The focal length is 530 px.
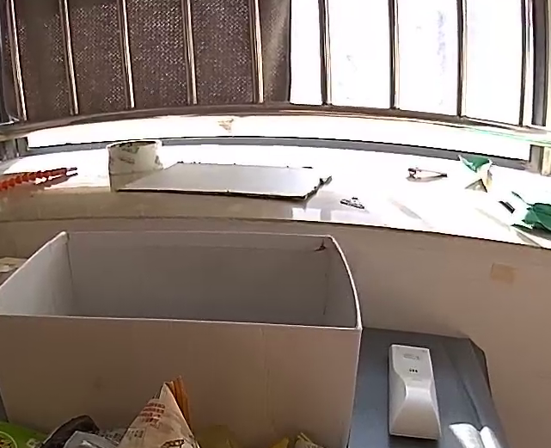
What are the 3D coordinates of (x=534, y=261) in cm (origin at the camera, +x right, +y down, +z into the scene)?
(30.3, 2.5, 56.9)

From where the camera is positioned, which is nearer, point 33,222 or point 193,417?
point 193,417

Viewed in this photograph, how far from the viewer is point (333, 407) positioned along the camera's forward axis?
362 mm

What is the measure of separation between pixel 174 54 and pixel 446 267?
68.2cm

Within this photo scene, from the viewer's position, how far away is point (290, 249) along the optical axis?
0.541 meters

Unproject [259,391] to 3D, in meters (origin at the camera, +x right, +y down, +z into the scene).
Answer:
(-0.010, 0.117, 0.360)

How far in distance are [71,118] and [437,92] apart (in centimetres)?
72.5

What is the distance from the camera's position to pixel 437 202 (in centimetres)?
72.0

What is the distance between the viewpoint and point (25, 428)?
364mm

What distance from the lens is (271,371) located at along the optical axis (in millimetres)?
355

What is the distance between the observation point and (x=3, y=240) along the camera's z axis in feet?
2.081

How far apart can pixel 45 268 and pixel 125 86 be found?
2.070ft

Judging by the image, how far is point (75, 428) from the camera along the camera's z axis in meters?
0.306

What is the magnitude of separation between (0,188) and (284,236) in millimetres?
559

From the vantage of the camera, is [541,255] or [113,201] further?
[113,201]

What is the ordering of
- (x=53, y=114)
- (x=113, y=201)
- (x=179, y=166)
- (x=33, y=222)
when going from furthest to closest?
(x=53, y=114) → (x=179, y=166) → (x=113, y=201) → (x=33, y=222)

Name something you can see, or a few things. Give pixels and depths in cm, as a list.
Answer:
- box (180, 346): 35.1 cm
- windowsill (274, 211): 62.8 cm
- white remote (413, 389): 43.6 cm

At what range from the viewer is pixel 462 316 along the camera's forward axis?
0.594m
